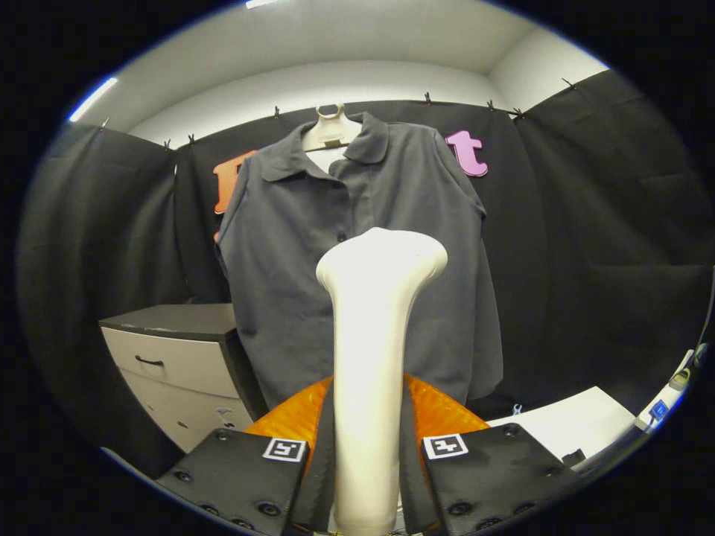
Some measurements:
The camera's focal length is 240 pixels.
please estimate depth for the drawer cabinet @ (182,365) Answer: 39 cm.
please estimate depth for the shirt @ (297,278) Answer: 39 cm.
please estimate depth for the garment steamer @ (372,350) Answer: 11 cm.
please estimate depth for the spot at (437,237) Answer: 36 cm.
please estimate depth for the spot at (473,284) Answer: 33 cm.
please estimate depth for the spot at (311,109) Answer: 107 cm.
